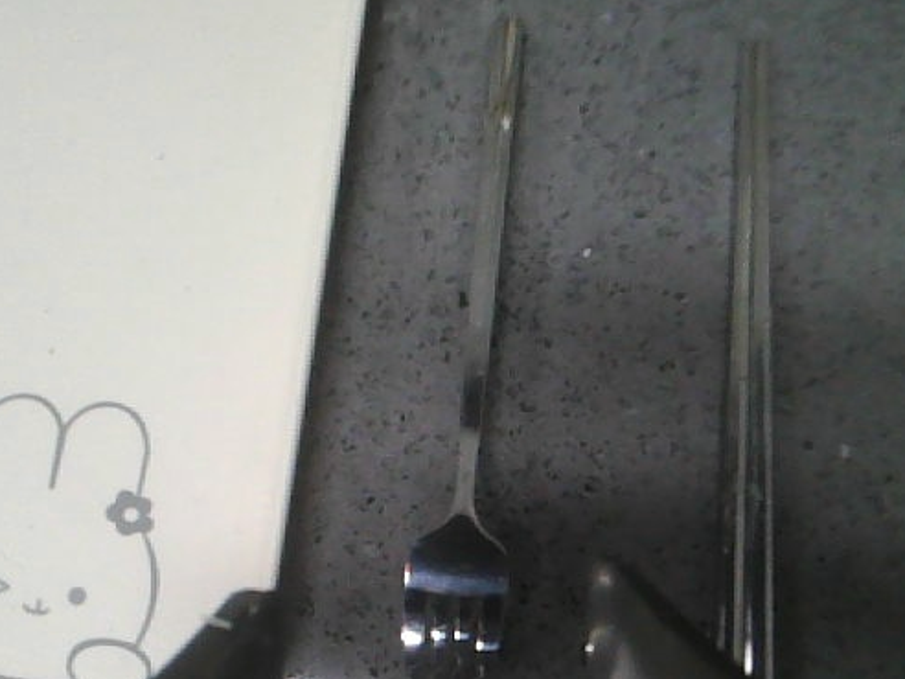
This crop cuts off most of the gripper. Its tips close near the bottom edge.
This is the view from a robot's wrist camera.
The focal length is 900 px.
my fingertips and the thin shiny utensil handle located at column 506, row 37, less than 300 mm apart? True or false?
True.
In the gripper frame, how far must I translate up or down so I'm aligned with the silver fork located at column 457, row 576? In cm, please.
down 4
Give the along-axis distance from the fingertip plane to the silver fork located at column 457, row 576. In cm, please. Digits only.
9
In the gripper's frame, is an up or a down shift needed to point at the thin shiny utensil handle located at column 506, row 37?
up
